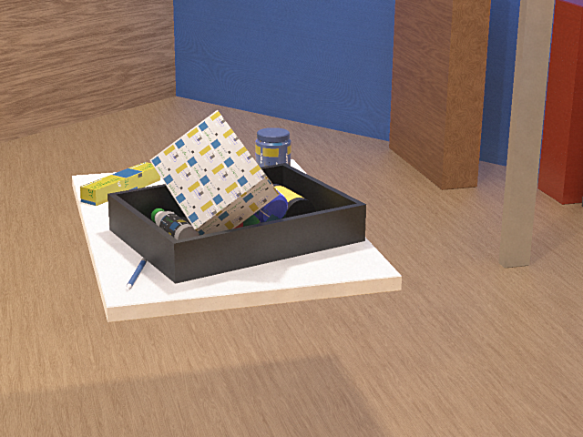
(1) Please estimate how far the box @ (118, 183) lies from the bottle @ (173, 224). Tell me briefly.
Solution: The direct distance between the box @ (118, 183) and the bottle @ (173, 224) works out to 0.31 m.
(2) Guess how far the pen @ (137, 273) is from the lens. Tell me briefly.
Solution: Along the camera's viewing axis, the pen @ (137, 273) is 1.85 m out.
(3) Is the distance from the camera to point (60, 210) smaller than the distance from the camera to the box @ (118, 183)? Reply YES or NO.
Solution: NO
